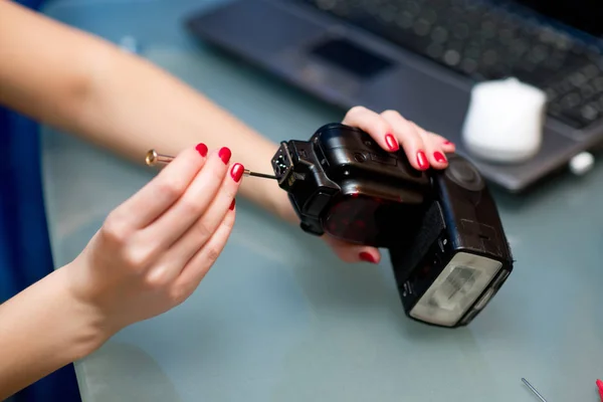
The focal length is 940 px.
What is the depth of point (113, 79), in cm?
79.8
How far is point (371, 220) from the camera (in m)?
0.65
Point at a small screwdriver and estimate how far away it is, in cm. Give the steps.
Pixel: (168, 159)
Opposite edges: (145, 157), (275, 177)
Apparent size = √((275 − 145)² + (177 − 157)²) = 132 px
Physical size ≈ 8.5 cm
Depth = focal length × physical size / apparent size = 940 × 8.5 / 132 = 60.5 cm
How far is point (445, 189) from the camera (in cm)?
65.0
